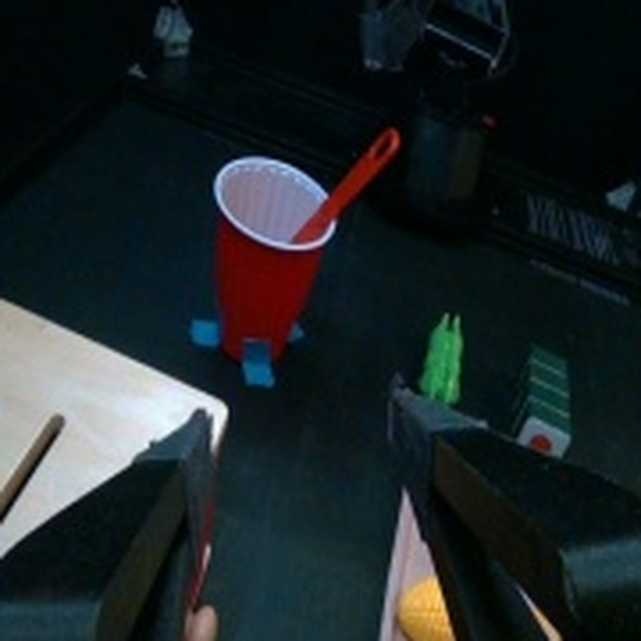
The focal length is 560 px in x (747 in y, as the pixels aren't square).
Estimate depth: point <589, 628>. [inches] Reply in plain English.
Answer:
In this image, the depth of point <589, 628> is roughly 2.8 in.
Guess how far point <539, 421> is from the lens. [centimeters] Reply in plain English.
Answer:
The distance from the camera to point <539, 421> is 43.0 cm.
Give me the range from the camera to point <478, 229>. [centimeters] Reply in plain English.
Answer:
The camera is separated from point <478, 229> by 65.1 cm.
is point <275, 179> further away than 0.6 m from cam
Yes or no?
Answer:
No
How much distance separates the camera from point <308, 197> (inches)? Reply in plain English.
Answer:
Looking through the camera, point <308, 197> is about 17.2 in away.
